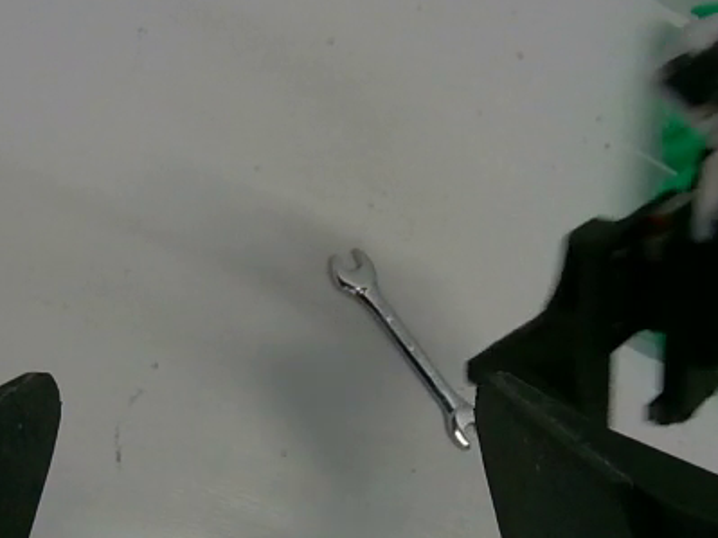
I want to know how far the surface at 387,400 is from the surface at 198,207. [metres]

0.171 m

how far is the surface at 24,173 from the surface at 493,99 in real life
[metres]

0.365 m

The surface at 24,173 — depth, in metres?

0.401 m

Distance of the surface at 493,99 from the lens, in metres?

0.586 m

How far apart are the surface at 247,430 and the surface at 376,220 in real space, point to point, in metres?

0.176 m

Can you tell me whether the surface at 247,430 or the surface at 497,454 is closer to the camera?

the surface at 497,454

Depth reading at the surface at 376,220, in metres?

0.495 m

